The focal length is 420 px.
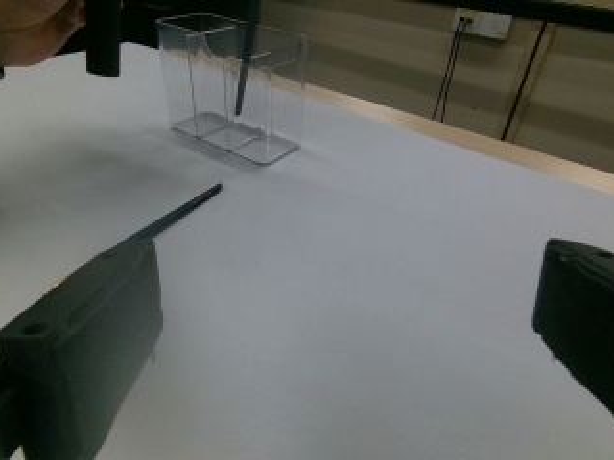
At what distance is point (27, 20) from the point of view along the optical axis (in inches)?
10.49

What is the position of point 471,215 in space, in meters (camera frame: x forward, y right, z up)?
(0.323, 0.127, 0.011)

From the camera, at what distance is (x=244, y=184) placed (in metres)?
0.340

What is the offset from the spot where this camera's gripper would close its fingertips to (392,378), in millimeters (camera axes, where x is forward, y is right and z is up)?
(92, 33, -67)

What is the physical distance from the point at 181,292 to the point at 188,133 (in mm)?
211

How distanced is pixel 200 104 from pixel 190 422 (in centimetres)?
27.9

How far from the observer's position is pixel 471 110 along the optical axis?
4.730ft

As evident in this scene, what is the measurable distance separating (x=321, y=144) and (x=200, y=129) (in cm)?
11.5

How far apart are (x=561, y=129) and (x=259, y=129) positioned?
1327 mm

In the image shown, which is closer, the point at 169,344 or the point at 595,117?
the point at 169,344

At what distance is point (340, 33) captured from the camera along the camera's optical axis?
155.6 cm

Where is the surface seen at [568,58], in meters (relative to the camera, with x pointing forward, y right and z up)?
(1.241, 0.788, 0.517)

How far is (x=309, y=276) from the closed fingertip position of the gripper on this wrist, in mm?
148

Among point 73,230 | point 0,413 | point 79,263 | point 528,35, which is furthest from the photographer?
point 528,35

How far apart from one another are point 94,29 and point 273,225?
19.4 centimetres

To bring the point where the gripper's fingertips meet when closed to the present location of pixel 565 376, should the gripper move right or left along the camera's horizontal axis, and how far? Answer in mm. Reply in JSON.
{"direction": "right", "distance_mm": 122}

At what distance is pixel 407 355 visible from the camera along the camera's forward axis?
215 millimetres

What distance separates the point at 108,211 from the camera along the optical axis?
0.985 feet

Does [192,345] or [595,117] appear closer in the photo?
[192,345]

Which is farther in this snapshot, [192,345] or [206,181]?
[206,181]

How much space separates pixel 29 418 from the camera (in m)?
0.061

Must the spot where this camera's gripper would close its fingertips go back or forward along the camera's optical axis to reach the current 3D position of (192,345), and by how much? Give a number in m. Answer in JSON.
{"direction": "forward", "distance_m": 0.100}

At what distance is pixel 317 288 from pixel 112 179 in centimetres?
19.9

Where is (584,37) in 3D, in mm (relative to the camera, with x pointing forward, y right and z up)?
(1199, 807, 561)

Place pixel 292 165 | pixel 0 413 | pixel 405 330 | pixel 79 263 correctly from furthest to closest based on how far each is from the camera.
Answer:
1. pixel 292 165
2. pixel 79 263
3. pixel 405 330
4. pixel 0 413

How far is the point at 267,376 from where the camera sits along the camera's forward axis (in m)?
0.201

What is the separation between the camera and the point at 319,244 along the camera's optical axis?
0.932 ft
